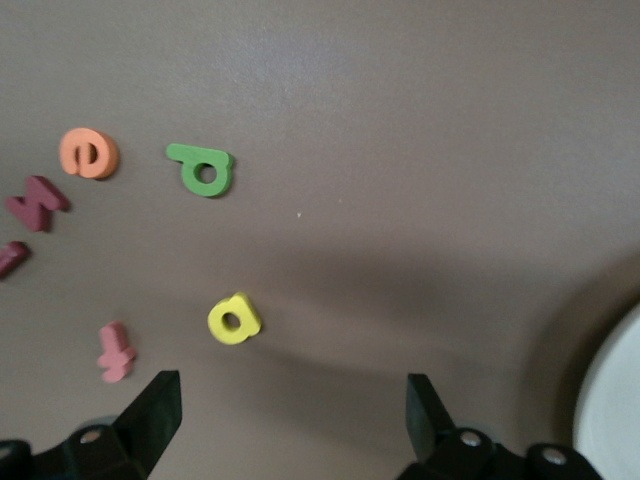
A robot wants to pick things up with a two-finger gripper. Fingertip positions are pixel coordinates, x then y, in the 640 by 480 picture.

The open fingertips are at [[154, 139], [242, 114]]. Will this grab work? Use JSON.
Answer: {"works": false, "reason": "slips"}

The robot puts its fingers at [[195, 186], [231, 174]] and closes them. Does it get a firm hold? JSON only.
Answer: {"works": false, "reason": "too_narrow"}

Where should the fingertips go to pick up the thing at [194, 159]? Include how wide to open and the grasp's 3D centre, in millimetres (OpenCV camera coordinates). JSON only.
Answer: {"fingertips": [[201, 215], [203, 125]], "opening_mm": 46, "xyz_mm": [-63, -37, 202]}

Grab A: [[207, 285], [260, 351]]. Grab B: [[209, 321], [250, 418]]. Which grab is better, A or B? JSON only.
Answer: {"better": "A", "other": "slips"}

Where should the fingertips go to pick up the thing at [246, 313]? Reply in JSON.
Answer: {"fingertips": [[199, 338], [270, 297]]}

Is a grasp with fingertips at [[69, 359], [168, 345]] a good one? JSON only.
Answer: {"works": true}

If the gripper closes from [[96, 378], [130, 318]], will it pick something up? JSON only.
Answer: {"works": true}

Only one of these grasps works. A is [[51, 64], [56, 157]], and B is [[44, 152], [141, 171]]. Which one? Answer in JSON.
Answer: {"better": "B", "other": "slips"}

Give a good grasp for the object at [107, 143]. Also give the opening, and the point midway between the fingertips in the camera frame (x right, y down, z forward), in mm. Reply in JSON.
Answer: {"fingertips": [[93, 108], [94, 198]], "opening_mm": 46, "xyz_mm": [-120, -46, 202]}

